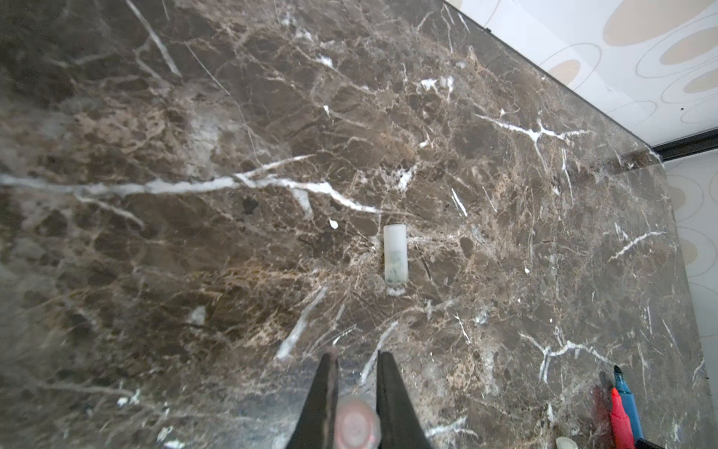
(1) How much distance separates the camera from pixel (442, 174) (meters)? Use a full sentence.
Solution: The distance from the camera to pixel (442, 174) is 0.211 meters.
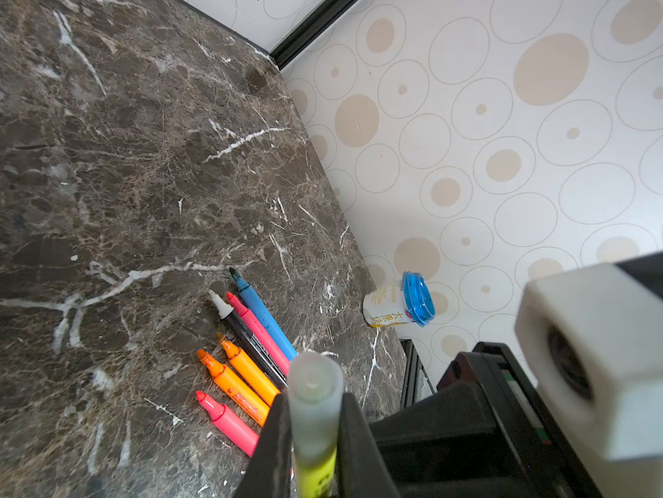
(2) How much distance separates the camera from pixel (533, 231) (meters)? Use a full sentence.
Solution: The distance from the camera to pixel (533, 231) is 0.592 meters.
